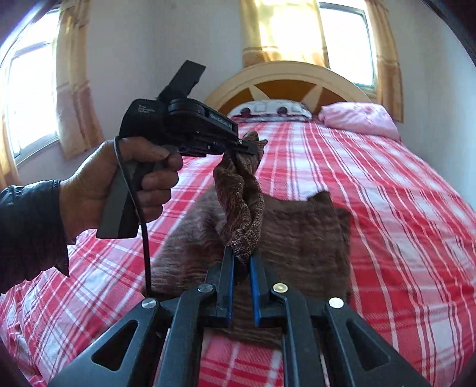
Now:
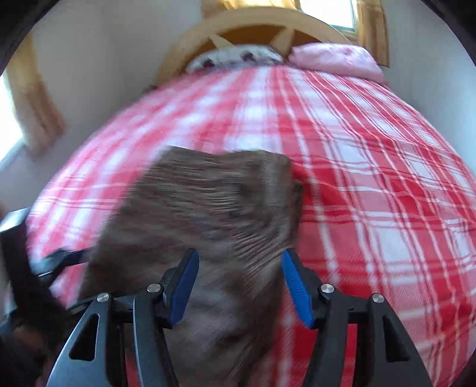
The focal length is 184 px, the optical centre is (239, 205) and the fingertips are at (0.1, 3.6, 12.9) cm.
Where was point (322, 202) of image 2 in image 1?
[360, 226]
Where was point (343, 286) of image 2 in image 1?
[383, 270]
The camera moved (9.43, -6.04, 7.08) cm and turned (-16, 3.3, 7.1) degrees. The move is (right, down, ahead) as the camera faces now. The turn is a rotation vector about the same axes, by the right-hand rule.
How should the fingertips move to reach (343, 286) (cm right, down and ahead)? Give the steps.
Match in image 1: (383, 270)
Lens distortion: large, but it has little effect on this depth
Corrected for the turn = (383, 270) rotated by (16, -3.3, -7.1) degrees = (364, 199)
Disparity in y = 199 - 286 = -87 px
Pixels from centre = 199 - 205 = -6 px
Depth = (focal length * move down - pixels from centre * move ahead) / disparity = (184 * (-6.04) - (-6) * 7.08) / (-87) = (-1111.36 - (-42.48)) / (-87) = -1068.88 / (-87) = 12.3 cm
Right of the camera: about 8.6 cm
Down from the camera: about 6.7 cm
Offset = (right, down, depth) - fingertips = (8.6, 6.7, 12.3) - (0.1, 3.6, 12.9) = (8.5, 3.1, -0.6) cm
Would closing now pinch that exact spot? no
